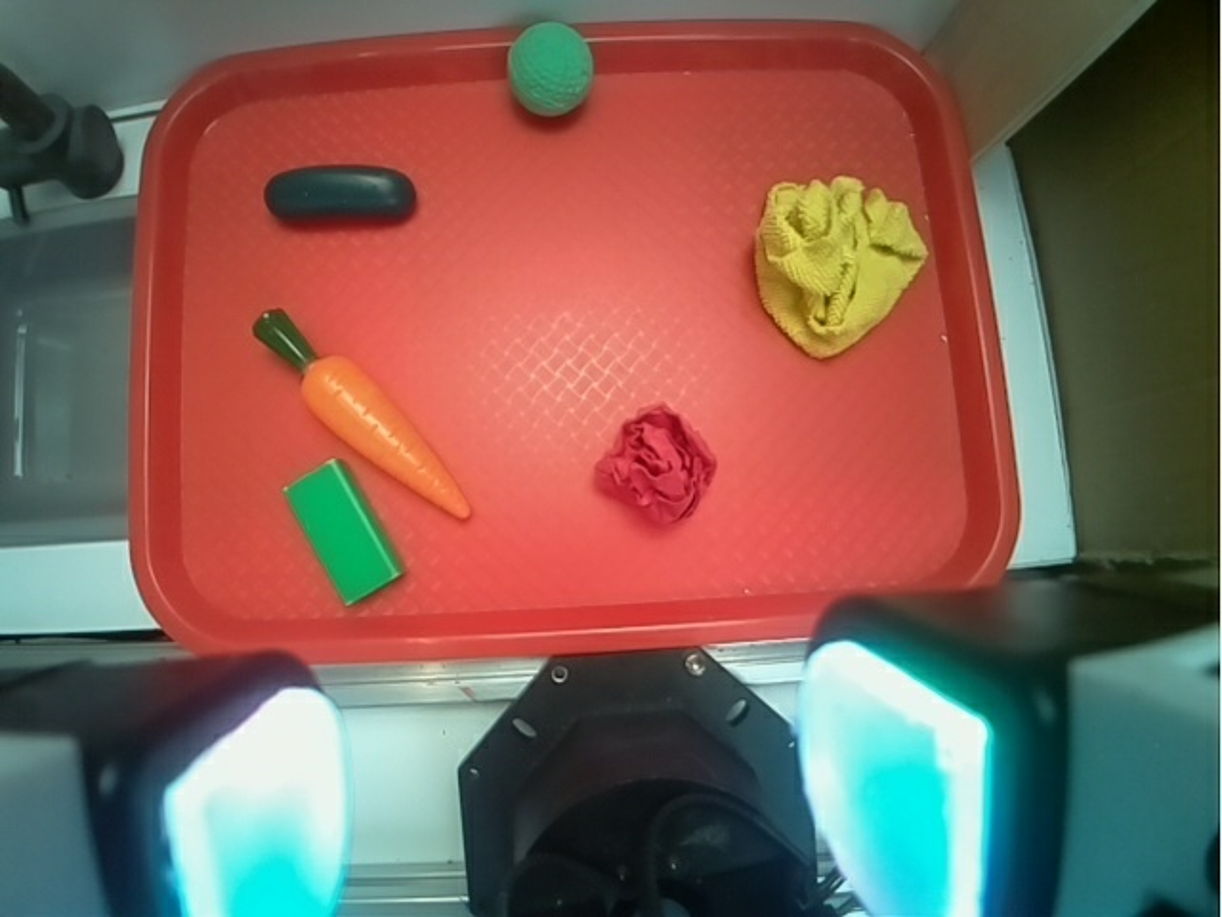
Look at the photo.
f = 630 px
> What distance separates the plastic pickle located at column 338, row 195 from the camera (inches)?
about 11.2 inches
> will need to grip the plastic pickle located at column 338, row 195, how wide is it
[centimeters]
about 2.4 centimeters
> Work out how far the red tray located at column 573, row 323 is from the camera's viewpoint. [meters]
about 0.296 meters
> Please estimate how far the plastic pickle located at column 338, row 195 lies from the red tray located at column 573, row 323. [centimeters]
about 12.3 centimeters
